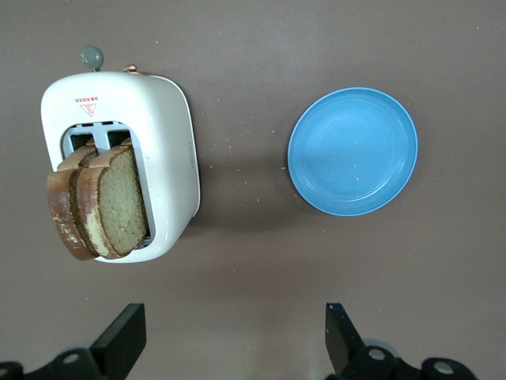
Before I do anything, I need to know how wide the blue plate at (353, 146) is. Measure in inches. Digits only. 8
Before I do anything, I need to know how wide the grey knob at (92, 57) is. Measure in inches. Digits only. 1
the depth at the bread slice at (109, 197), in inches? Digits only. 12
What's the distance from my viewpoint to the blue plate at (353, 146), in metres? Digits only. 0.48
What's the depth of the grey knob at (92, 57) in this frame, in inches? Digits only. 13
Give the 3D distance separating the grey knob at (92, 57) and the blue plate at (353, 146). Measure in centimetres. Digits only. 37
